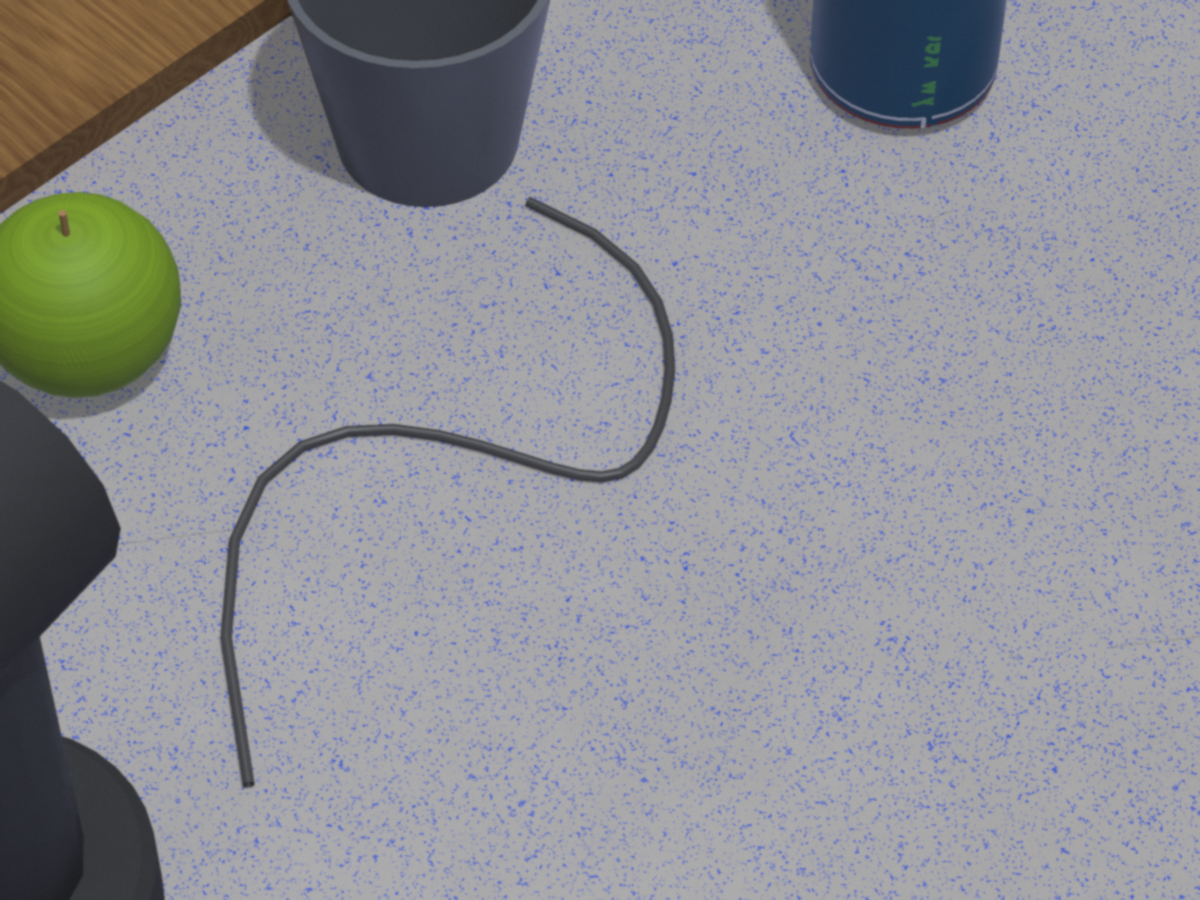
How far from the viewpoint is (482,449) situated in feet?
3.853

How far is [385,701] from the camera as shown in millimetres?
1120

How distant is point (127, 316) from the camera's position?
1150 mm

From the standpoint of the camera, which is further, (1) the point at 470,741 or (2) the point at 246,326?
(2) the point at 246,326

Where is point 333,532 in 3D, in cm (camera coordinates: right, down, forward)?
(-8.5, 2.6, 115.8)

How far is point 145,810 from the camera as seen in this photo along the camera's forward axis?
1.061m

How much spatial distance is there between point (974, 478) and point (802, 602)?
7.5 centimetres

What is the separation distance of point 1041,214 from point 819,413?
11.6 centimetres

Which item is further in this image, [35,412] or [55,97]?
[55,97]

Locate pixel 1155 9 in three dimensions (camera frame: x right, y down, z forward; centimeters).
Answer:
(19.8, -15.7, 129.4)

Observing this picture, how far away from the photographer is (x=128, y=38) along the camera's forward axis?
126.3 cm

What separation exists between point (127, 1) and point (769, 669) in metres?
0.346

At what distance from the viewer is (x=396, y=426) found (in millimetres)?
1179

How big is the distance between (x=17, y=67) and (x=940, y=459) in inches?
13.72

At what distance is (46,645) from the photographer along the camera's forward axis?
1132mm

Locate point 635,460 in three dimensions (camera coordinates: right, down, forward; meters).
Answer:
(0.011, 0.003, 1.171)

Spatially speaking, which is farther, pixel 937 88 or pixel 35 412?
pixel 937 88

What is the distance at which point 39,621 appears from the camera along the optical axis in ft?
3.021

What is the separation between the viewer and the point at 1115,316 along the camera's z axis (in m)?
1.211

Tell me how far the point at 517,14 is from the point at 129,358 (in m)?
0.185

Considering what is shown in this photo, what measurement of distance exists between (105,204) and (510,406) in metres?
0.146

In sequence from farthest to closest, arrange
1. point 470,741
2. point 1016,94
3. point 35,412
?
point 1016,94, point 470,741, point 35,412

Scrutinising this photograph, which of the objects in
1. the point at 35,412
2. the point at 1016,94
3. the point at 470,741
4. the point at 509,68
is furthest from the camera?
the point at 1016,94
